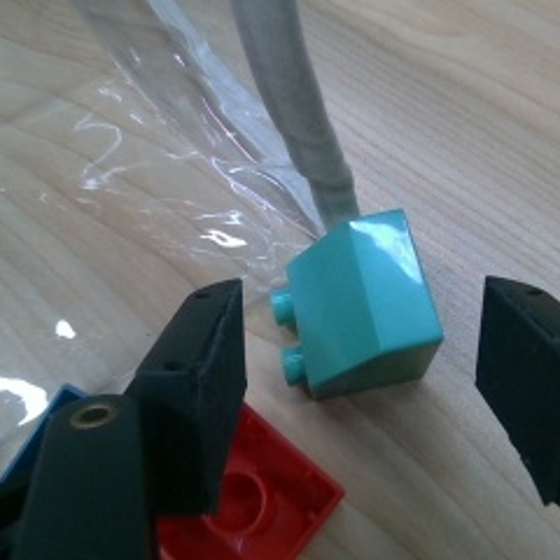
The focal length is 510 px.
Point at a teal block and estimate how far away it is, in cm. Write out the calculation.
Location: (353, 304)
Opposite edges: (336, 230), (370, 385)
Apparent size = √((370 - 336)² + (385 - 230)²) = 159 px
True size ≈ 3.6 cm
Distance = focal length · true size / apparent size = 510 · 3.6 / 159 = 11.5 cm
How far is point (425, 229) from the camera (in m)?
0.145
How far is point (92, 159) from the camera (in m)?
0.161
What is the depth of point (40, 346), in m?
0.137
